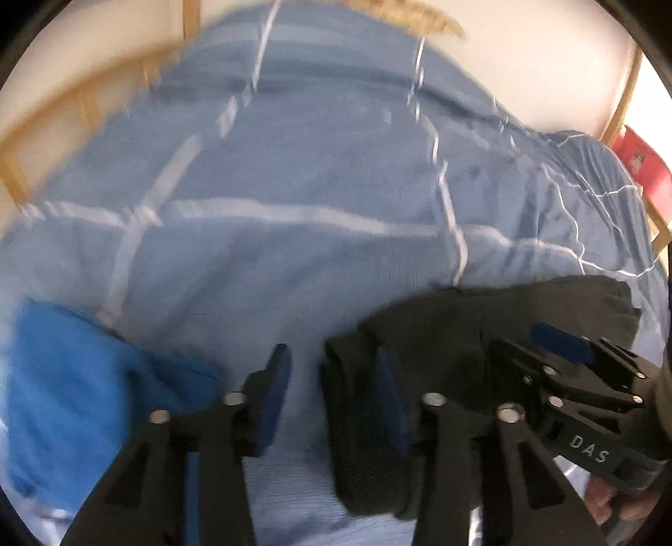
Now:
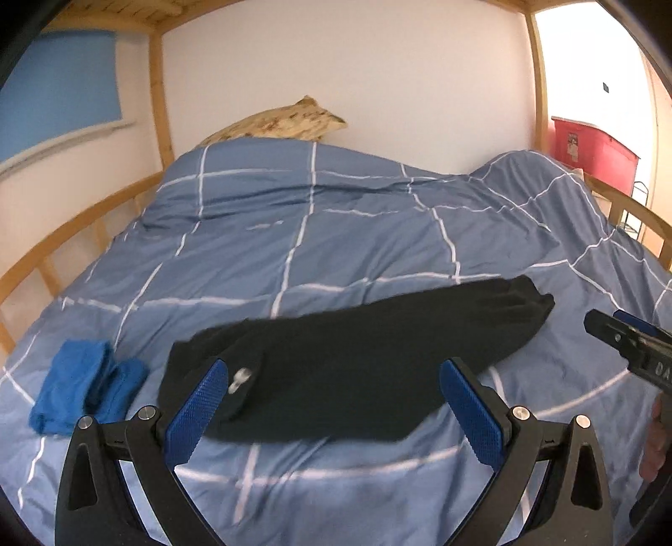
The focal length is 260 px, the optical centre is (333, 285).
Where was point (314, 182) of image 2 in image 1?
[421, 80]
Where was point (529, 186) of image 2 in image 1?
[603, 179]
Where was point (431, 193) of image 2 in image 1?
[524, 143]
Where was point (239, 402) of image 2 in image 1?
hidden
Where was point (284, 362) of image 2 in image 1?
hidden
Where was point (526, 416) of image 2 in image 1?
on the gripper
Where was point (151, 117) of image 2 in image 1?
out of view
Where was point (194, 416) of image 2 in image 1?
on the gripper
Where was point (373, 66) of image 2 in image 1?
out of view
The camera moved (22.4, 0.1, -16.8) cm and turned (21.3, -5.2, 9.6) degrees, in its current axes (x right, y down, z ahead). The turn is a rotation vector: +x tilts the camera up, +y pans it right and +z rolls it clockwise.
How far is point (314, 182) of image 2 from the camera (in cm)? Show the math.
Same point in image 1: (421, 80)
Lens distortion: too large to triangulate
Estimated depth: about 71.3 cm
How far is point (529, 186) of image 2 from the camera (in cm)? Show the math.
Same point in image 1: (603, 179)
Lens distortion: too large to triangulate
Estimated depth: about 65.7 cm
